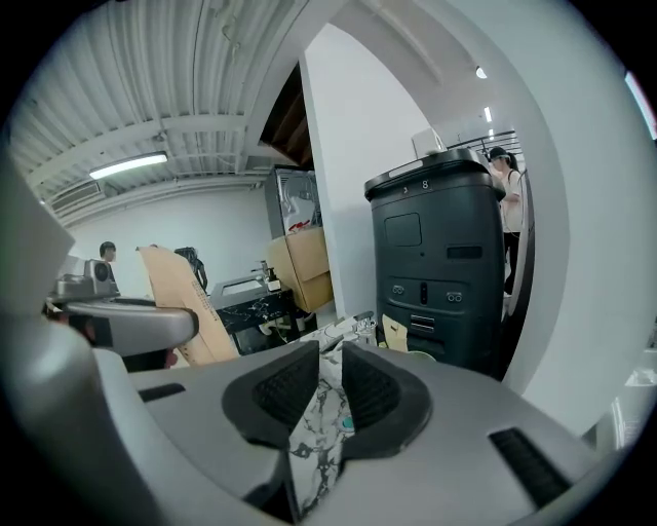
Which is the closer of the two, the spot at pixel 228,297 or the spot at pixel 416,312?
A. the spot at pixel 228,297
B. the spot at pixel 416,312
B. the spot at pixel 416,312
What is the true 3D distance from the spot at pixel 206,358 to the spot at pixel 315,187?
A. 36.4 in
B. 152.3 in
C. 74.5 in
C. 74.5 in
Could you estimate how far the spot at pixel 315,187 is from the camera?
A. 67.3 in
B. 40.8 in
A. 67.3 in
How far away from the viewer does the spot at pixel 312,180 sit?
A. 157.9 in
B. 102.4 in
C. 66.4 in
C. 66.4 in
